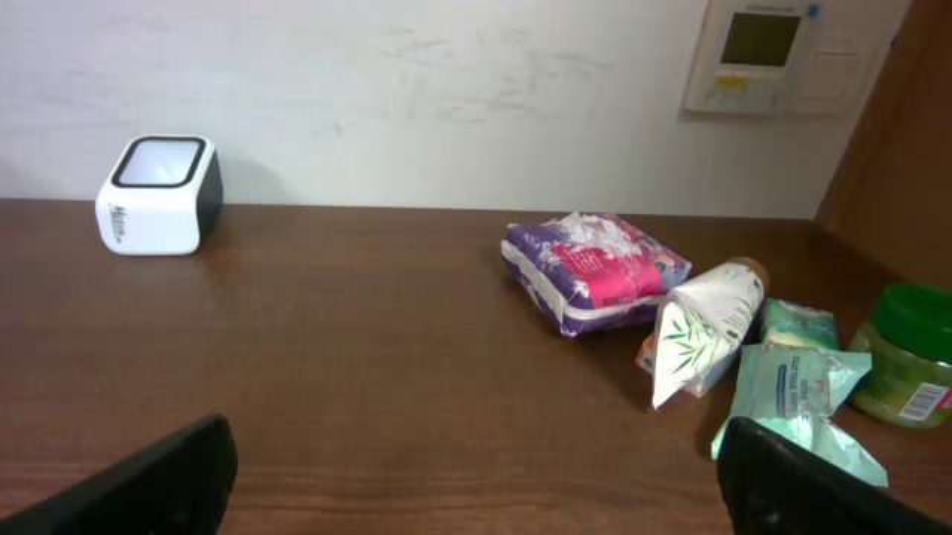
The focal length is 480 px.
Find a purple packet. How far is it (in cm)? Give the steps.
Position in the image: (597, 272)
Endpoints: (522, 283), (676, 255)
Apparent span = √((676 − 522)² + (283 − 255)²) = 157 px
True span ≈ 13.6 cm
Depth = focal length × true span / apparent span = 480 × 13.6 / 157 = 41.6 cm
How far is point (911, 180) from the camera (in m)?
0.583
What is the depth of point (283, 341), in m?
0.380
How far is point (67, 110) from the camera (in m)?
0.537
